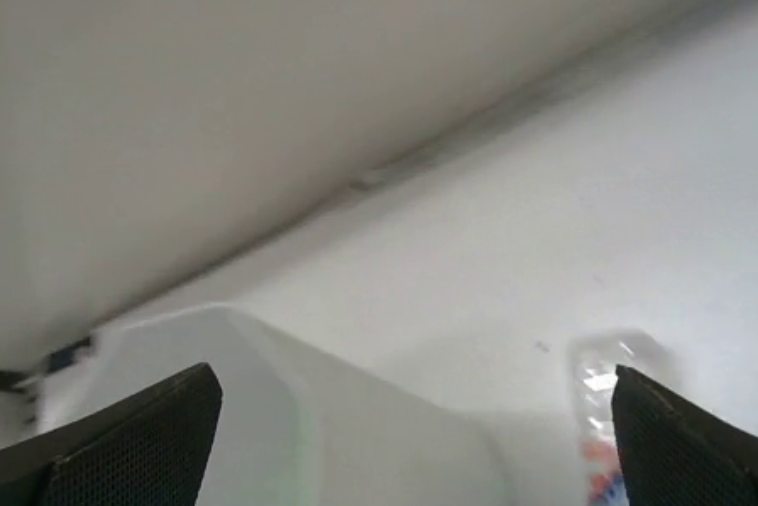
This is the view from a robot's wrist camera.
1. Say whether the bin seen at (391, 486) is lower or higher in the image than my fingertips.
lower
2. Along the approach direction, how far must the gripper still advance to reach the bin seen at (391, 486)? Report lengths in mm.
70 mm
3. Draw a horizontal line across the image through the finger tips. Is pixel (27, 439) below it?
yes
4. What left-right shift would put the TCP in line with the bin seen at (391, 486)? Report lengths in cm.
2.1 cm to the left
